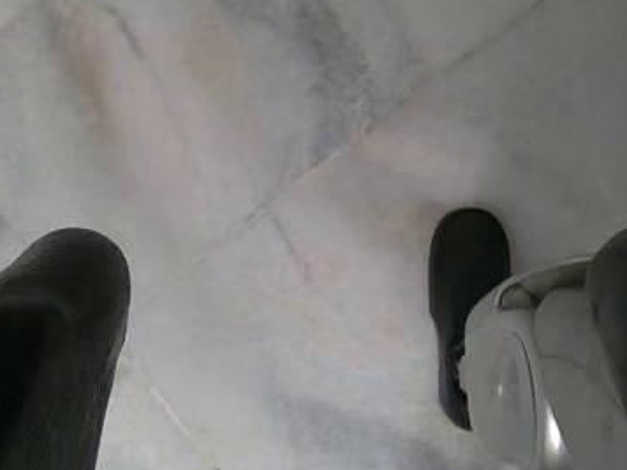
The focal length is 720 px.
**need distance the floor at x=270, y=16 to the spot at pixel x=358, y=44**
~78 mm

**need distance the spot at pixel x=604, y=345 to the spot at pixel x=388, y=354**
~530 mm

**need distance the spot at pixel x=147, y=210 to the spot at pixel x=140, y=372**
~146 mm

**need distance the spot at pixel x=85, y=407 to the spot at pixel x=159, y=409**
~593 mm

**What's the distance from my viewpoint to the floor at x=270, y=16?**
~602 mm

